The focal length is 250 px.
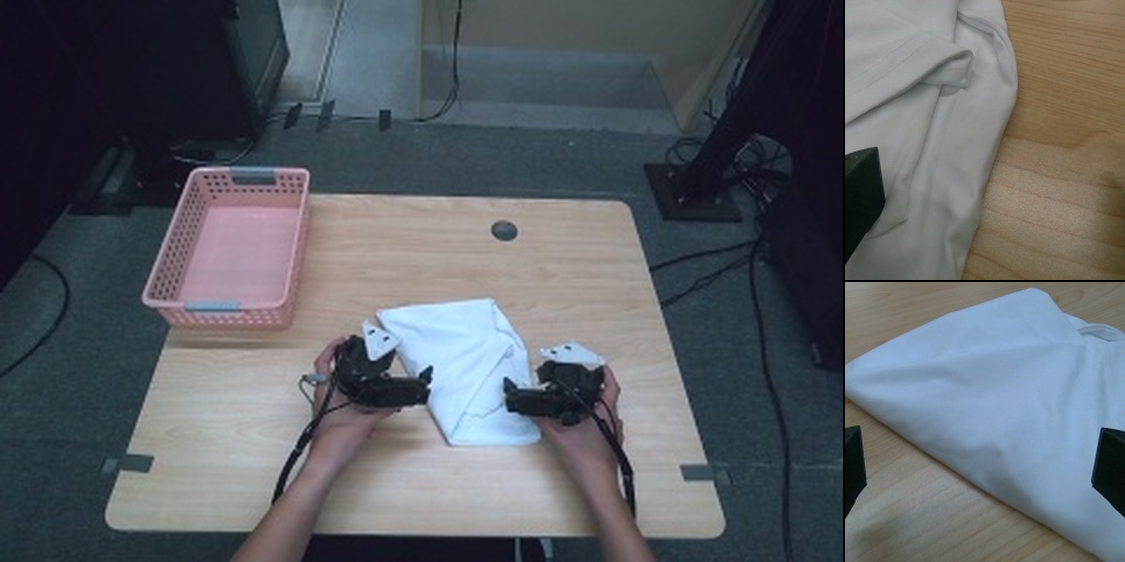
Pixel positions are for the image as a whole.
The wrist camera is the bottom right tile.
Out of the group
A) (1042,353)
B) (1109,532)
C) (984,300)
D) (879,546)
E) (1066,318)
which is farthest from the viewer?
(984,300)

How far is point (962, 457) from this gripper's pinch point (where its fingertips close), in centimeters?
3.0

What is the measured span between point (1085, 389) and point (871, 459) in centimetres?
14.2

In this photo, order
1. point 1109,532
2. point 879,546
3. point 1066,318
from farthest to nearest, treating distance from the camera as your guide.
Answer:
point 1066,318
point 1109,532
point 879,546

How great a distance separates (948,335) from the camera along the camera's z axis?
16.7cm

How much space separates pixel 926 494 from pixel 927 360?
0.080 m

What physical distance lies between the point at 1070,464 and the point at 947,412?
0.075 m

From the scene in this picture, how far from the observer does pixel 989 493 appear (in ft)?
0.457

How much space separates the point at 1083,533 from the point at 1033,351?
0.116m

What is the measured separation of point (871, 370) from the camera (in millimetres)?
146

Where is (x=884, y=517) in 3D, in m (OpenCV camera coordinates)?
(-0.051, 0.048, 0.121)

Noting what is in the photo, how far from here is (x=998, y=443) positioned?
0.140 m

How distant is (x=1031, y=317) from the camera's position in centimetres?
19.8

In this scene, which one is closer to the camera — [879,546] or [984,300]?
[879,546]

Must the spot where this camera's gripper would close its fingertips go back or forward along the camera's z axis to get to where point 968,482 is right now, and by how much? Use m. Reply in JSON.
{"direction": "forward", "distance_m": 0.027}

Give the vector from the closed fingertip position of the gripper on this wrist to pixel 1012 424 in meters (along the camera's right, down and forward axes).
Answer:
(0.019, -0.006, 0.034)

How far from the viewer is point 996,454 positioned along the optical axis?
0.457 ft

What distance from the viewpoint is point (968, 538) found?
125 mm

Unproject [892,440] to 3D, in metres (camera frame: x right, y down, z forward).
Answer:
(-0.055, 0.011, 0.145)

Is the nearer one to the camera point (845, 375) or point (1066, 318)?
point (845, 375)

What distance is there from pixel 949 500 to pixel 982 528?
0.071 ft

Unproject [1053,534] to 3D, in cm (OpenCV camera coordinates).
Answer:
(3.5, 5.8, 13.5)

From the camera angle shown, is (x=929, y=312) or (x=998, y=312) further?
(x=929, y=312)

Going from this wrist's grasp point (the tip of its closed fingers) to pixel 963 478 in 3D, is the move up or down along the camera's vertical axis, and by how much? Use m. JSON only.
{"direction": "down", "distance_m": 0.024}

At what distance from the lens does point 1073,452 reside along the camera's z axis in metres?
0.151

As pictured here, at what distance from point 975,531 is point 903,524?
0.036 metres

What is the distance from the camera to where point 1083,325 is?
233mm
